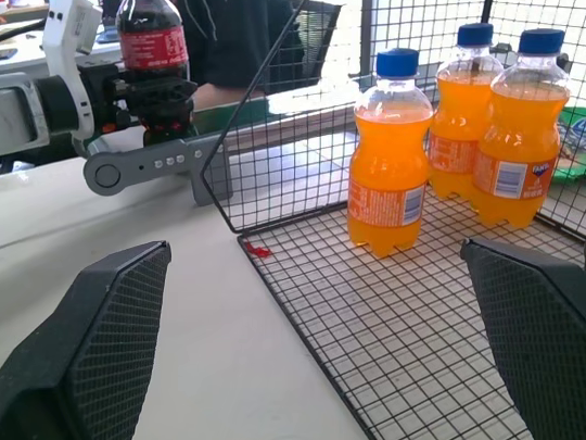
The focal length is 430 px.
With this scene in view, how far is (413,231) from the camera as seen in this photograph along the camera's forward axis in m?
0.357

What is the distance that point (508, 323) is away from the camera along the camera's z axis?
0.084 meters

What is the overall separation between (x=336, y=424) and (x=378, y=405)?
27mm

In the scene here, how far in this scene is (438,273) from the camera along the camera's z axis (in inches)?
13.67

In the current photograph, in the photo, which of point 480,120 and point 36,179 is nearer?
point 480,120

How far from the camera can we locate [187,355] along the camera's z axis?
11.21 inches

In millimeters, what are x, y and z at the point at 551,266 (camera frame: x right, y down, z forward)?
(45, 8, 76)

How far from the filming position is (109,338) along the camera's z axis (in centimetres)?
6.6

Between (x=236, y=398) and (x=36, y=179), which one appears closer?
(x=236, y=398)

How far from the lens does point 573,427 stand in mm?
66

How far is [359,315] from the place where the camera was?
1.013 ft

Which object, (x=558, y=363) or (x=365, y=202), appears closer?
(x=558, y=363)

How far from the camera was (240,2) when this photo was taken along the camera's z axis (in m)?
0.877

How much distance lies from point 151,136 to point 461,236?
31.9cm

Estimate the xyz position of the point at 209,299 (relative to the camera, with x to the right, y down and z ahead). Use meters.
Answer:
(-0.065, 0.062, 0.332)

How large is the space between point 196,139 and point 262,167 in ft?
0.337

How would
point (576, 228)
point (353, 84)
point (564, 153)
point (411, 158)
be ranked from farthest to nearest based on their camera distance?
point (353, 84) > point (564, 153) > point (576, 228) > point (411, 158)

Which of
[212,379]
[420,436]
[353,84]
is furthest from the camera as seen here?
[353,84]

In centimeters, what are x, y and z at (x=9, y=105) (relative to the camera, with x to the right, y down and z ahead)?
(-22.7, -9.2, 33.5)

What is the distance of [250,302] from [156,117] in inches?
8.72

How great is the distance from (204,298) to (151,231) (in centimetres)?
12.5

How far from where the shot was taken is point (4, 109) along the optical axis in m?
0.333

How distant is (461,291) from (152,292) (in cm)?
29.0
